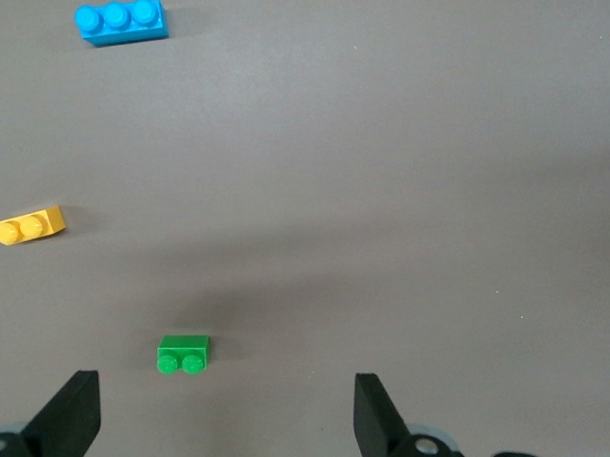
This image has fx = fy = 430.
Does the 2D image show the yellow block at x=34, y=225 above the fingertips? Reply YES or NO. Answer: YES.
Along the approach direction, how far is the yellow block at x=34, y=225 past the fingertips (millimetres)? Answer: I'd say 352 mm.
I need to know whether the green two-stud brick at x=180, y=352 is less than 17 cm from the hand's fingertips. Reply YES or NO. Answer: NO.
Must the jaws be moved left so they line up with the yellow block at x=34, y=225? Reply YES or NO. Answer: YES.
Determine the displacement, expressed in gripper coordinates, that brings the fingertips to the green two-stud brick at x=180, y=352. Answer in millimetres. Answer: You'd move 89 mm to the left, 144 mm down and 380 mm forward.
